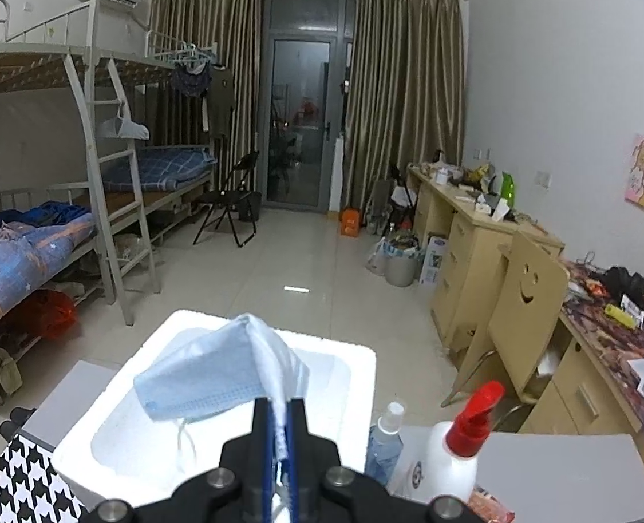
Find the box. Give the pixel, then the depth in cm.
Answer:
[333, 369], 26.2 cm

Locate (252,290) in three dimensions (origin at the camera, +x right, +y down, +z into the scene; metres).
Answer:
(-0.442, 0.181, 2.196)

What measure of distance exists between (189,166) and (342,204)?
157.9 centimetres

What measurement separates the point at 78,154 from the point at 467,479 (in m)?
3.304

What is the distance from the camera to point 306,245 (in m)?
3.013

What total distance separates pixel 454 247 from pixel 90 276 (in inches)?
88.16

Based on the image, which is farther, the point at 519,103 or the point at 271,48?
the point at 271,48

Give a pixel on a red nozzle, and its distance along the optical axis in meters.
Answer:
[471, 428], 0.192 meters

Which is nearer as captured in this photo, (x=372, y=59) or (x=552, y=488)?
(x=552, y=488)

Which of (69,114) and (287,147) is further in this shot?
(287,147)

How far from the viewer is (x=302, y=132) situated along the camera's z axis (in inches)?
142.77

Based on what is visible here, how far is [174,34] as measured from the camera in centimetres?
302.6

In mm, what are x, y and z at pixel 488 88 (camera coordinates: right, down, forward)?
(1510, -1593, 2624)

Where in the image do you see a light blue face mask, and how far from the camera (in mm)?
(203,380), 165 mm

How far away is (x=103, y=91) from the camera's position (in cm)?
255.7

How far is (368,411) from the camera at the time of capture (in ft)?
0.688

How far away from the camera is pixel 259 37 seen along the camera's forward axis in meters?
3.059

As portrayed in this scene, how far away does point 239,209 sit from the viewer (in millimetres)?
3269

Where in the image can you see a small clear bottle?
[384, 442]

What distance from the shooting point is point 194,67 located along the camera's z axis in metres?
2.366

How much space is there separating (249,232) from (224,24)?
89.64 inches
